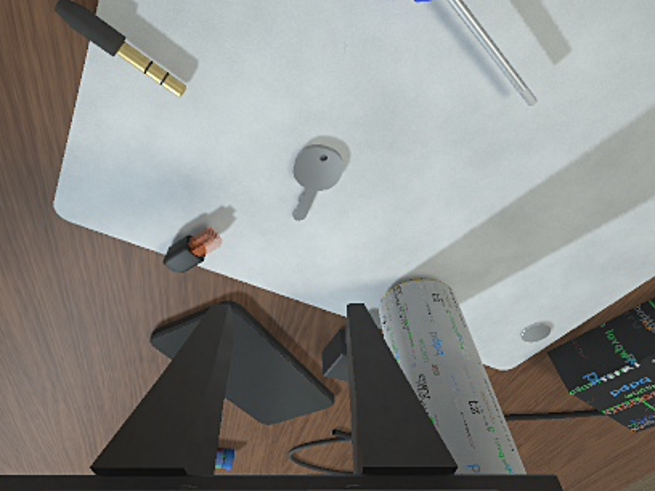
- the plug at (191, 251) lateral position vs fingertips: left 2.4 in
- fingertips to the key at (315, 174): 3.6 in
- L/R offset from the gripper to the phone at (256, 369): left 1.5 in
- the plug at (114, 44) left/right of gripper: left
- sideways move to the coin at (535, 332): right 7.0 in
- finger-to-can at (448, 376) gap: 4.6 in
